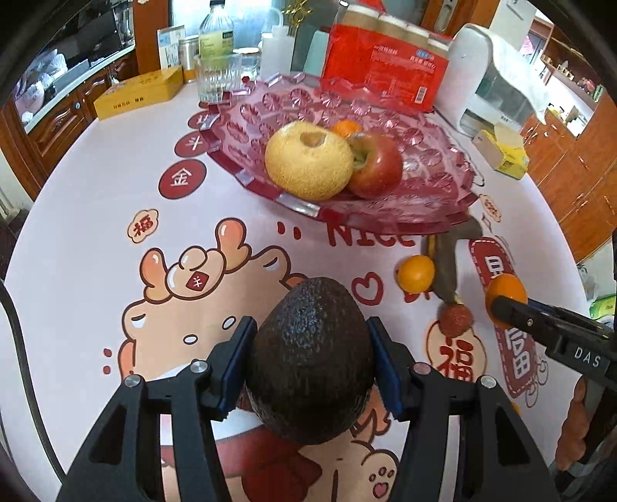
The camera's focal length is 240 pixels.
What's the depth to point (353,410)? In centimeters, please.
8.3
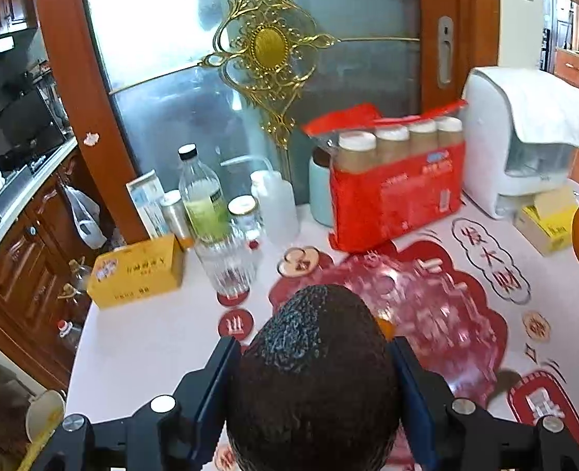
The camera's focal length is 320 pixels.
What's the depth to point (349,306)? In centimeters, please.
10.1
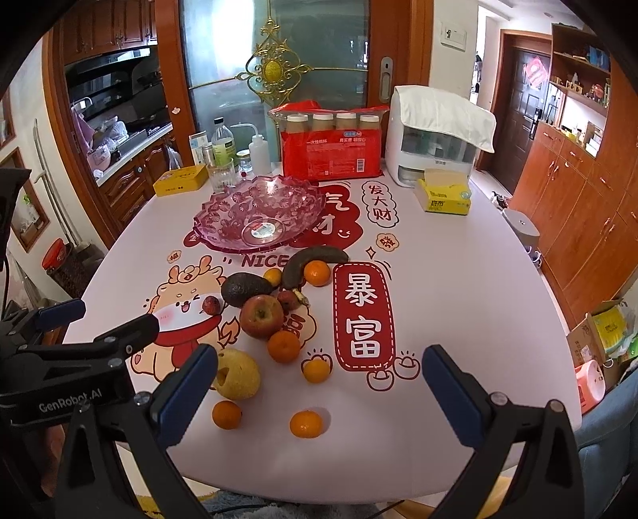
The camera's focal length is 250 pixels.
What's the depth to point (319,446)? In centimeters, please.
25.4
